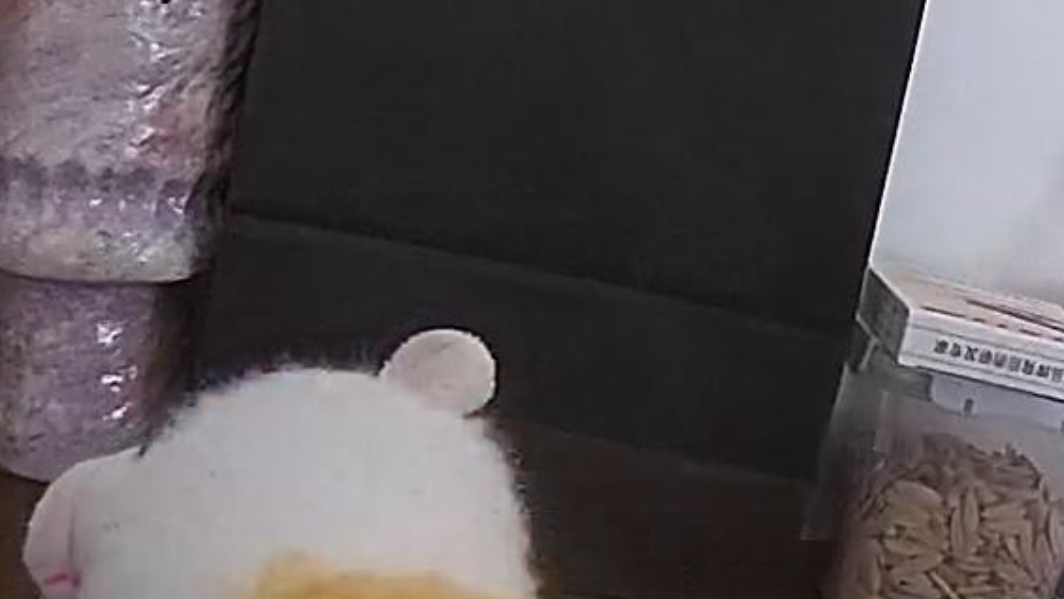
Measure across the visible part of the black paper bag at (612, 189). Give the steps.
Physical size ≈ 25.1 cm
Edge pixels: (239, 115), (873, 241)
Size in pixels = √((873 − 239)² + (241 − 115)²) = 646 px
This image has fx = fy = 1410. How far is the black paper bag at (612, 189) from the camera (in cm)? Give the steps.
Depth = focal length × physical size ÷ size in pixels = 1410 × 25.1 ÷ 646 = 54.8 cm
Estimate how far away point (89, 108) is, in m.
0.503
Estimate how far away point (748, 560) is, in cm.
57.8
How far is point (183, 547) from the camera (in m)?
0.125
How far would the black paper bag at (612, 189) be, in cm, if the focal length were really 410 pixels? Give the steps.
Depth = focal length × physical size ÷ size in pixels = 410 × 25.1 ÷ 646 = 15.9 cm
